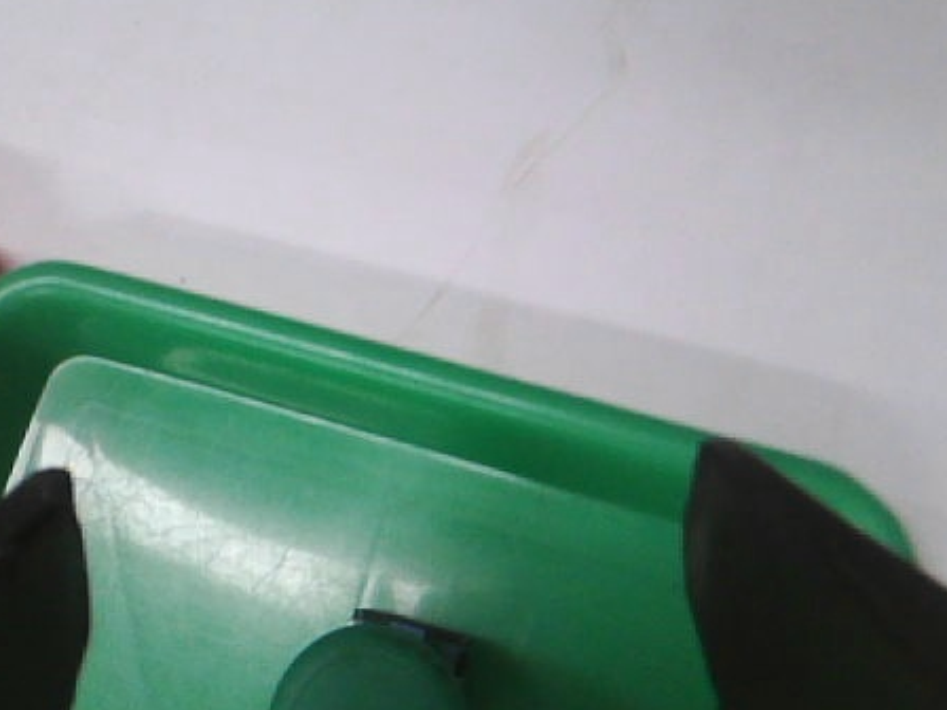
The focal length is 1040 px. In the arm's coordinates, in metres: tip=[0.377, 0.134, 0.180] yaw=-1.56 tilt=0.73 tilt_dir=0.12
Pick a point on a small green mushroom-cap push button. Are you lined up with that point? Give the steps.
Small green mushroom-cap push button: pixel (368, 702)
Where the gripper would land if lowered vertically: (463, 597)
Offset right in the image ≈ -0.015 m
Offset up in the image ≈ -0.021 m
Image right, in the arm's axes = (cos(yaw), sin(yaw)) = (cos(-1.56), sin(-1.56)) = (0.011, -1.000)
Image up, in the arm's axes = (-sin(yaw), cos(yaw)) = (1.000, 0.011)
Move = offset right × image right + offset up × image up = -0.015 × (0.011, -1.000) + (-0.021) × (1.000, 0.011) = (-0.021, 0.015) m
Goal = tip + move = (0.377, 0.134) + (-0.021, 0.015) = (0.356, 0.149) m
Length of the move = √((-0.021)² + 0.015²) = 0.026 m
Lined up (within 0.02 m)? 0.026 ≥ 0.02, so no
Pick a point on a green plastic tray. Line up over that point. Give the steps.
Green plastic tray: pixel (280, 474)
Where the gripper would land if lowered vertically: (463, 597)
Offset right in the image ≈ -0.049 m
Offset up in the image ≈ 0.033 m
Image right, in the arm's axes = (cos(yaw), sin(yaw)) = (cos(-1.56), sin(-1.56)) = (0.011, -1.000)
Image up, in the arm's axes = (-sin(yaw), cos(yaw)) = (1.000, 0.011)
Move = offset right × image right + offset up × image up = -0.049 × (0.011, -1.000) + 0.033 × (1.000, 0.011) = (0.032, 0.049) m
Goal = tip + move = (0.377, 0.134) + (0.032, 0.049) = (0.409, 0.183) m
Length of the move = √(0.032² + 0.049²) = 0.059 m
Lined up already (within 0.02 m)? 0.059 ≥ 0.02, so no
